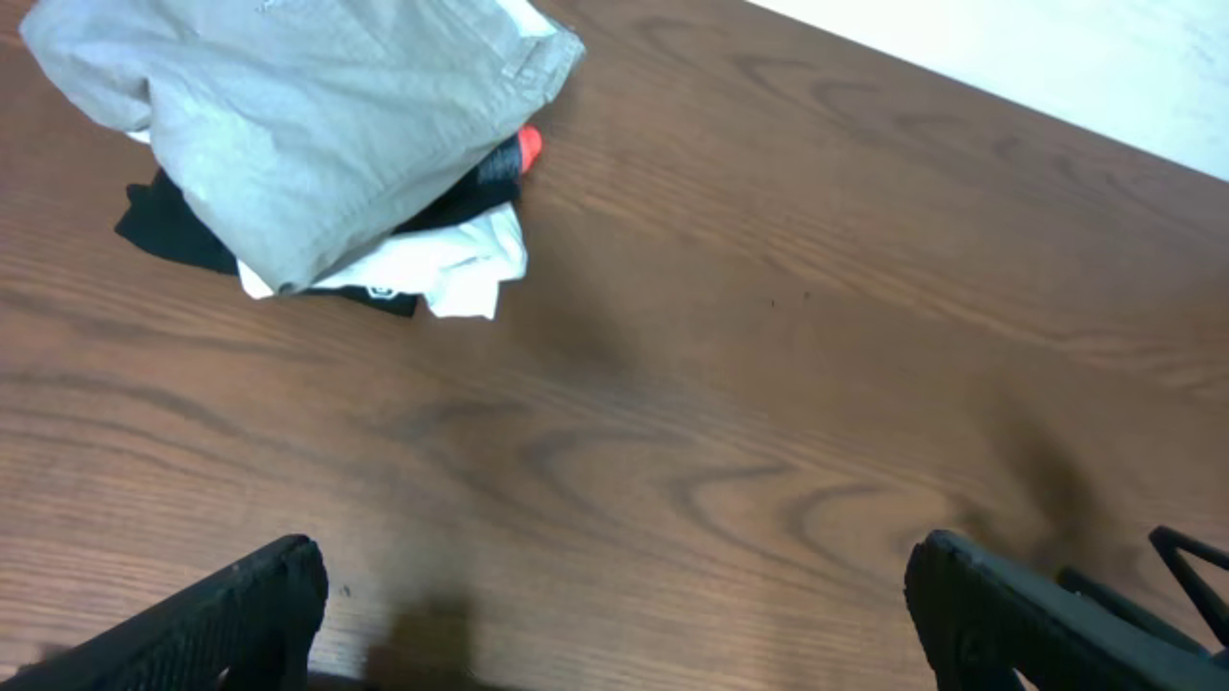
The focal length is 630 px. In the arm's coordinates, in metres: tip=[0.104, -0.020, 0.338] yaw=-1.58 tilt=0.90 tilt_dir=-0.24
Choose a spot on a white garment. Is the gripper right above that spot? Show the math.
White garment: pixel (446, 265)
Going straight down, the gripper lands at: (469, 602)
Error right in the image ≈ -0.040 m
Error up in the image ≈ 0.219 m
Image right, in the arm's axes = (cos(yaw), sin(yaw)) = (cos(-1.58), sin(-1.58)) = (-0.009, -1.000)
Image up, in the arm's axes = (-sin(yaw), cos(yaw)) = (1.000, -0.009)
Move = error right × image right + error up × image up = -0.040 × (-0.009, -1.000) + 0.219 × (1.000, -0.009) = (0.219, 0.038) m
New position = tip + move = (0.104, -0.020) + (0.219, 0.038) = (0.323, 0.018) m
Distance to move = √(0.219² + 0.038²) = 0.222 m
Lined up (within 0.02 m)? 0.222 ≥ 0.02, so no
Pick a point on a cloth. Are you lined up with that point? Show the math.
Cloth: pixel (321, 106)
Going straight down, the gripper lands at: (469, 602)
Error right in the image ≈ -0.112 m
Error up in the image ≈ 0.242 m
Image right, in the arm's axes = (cos(yaw), sin(yaw)) = (cos(-1.58), sin(-1.58)) = (-0.009, -1.000)
Image up, in the arm's axes = (-sin(yaw), cos(yaw)) = (1.000, -0.009)
Move = error right × image right + error up × image up = -0.112 × (-0.009, -1.000) + 0.242 × (1.000, -0.009) = (0.243, 0.110) m
New position = tip + move = (0.104, -0.020) + (0.243, 0.110) = (0.347, 0.090) m
Distance to move = √(0.243² + 0.110²) = 0.267 m
Lined up (within 0.02 m)? 0.267 ≥ 0.02, so no
